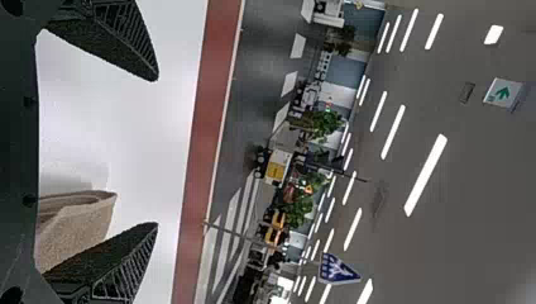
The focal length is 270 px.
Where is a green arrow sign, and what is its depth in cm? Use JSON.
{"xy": [503, 93], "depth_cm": 239.9}
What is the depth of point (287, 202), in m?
10.95
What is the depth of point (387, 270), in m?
4.17
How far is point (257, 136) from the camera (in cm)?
531.6
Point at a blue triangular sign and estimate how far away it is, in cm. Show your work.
Pixel: (338, 274)
Endpoints: (319, 269), (352, 269)
Size in the image = 352 - 319 = 33 px
Physical size ≈ 36.3 cm
Depth = focal length · physical size / size in the image = 270 · 36.3 / 33 = 297.0 cm
